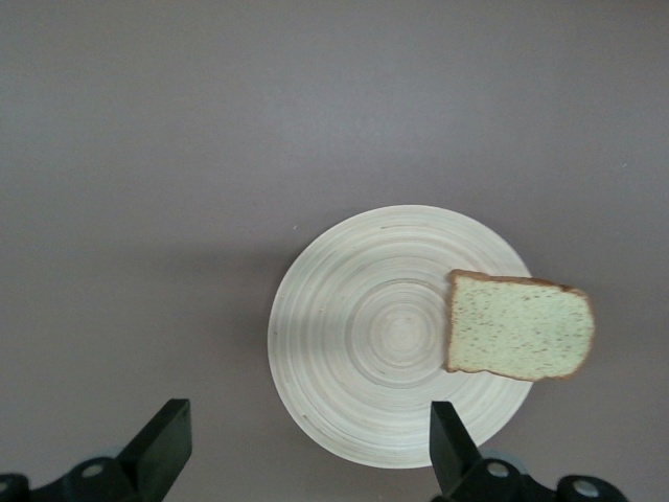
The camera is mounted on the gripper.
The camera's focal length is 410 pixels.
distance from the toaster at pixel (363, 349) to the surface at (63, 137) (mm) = not found
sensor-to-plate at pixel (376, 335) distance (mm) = 463
